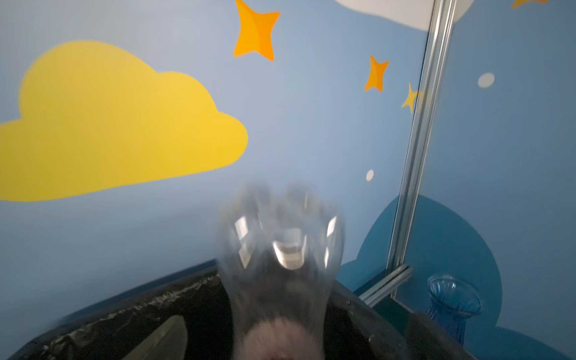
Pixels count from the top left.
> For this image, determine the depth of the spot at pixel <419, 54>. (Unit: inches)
18.4 inches.
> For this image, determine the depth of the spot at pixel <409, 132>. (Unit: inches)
20.9 inches.
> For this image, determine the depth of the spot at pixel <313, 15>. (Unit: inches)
12.1 inches.
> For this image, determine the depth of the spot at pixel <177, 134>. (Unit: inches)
9.8 inches.
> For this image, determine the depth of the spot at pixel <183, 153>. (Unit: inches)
10.1 inches.
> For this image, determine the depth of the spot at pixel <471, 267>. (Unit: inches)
20.5 inches.
